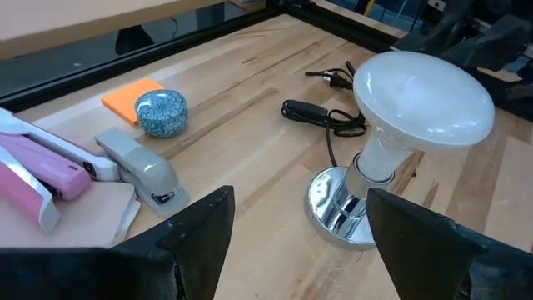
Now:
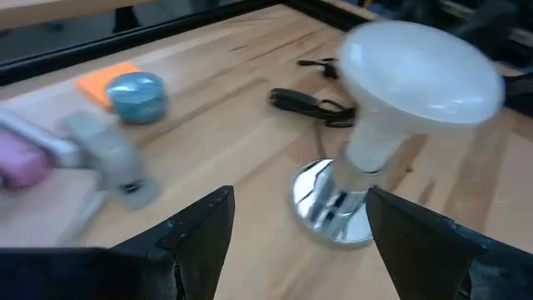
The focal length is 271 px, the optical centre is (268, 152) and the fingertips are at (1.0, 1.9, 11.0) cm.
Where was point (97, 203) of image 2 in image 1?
[134, 213]
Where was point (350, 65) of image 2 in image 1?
[362, 93]
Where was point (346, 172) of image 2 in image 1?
[357, 180]
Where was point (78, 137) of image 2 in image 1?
[113, 154]
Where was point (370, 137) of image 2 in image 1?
[378, 150]
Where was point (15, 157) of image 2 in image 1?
[61, 175]
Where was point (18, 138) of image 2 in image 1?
[59, 156]
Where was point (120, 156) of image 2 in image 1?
[155, 171]
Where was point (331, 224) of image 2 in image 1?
[344, 226]
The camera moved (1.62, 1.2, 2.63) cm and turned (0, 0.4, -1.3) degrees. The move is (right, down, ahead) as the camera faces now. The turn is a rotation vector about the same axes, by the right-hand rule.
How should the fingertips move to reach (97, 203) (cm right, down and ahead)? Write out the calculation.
Same point in image 1: (134, 213)
Lens distortion: small
Without the rotation = (134, 213) rotated by (0, -0.4, 1.3) degrees = (130, 210)
Shift in x = 130 − 97 = 33 px
Pixels from centre = 130 − 268 = -138 px
Depth = (focal length × move right − pixels from centre × move ahead) ÷ shift = (271 × 1.62 − (-138) × 2.63) ÷ 33 = (439.02 − (-362.94)) ÷ 33 = 801.96 ÷ 33 = 24.3 cm
Right of the camera ≈ -15.6 cm
Down from the camera ≈ 4.6 cm
From the fingertips = (right, down, depth) − fingertips = (-15.6, 4.6, 24.3) − (1.0, 1.9, 11.0) = (-16.6, 2.7, 13.3) cm
Between the fingers? no
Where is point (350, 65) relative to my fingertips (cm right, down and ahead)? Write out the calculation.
Same point in image 1: (362, 93)
Lens distortion: small
Without the rotation = (362, 93) rotated by (0, -0.4, 1.3) degrees = (361, 95)
Shift in y = 95 − 65 = 30 px
Pixels from centre = 95 − 152 = -57 px
Depth = (focal length × move down − pixels from centre × move ahead) ÷ shift = (271 × 1.2 − (-57) × 2.63) ÷ 30 = (325.2 − (-149.91)) ÷ 30 = 475.11 ÷ 30 = 15.8 cm
Right of the camera = (x − centre x) × depth ÷ focal length = (350 − 268) × 15.8 ÷ 271 = 4.8 cm
Down from the camera = (y − centre y) × depth ÷ focal length = (65 − 152) × 15.8 ÷ 271 = -5.1 cm
From the fingertips = (right, down, depth) − fingertips = (4.8, -5.1, 15.8) − (1.0, 1.9, 11.0) = (3.8, -7.0, 4.8) cm
Between the fingers? no
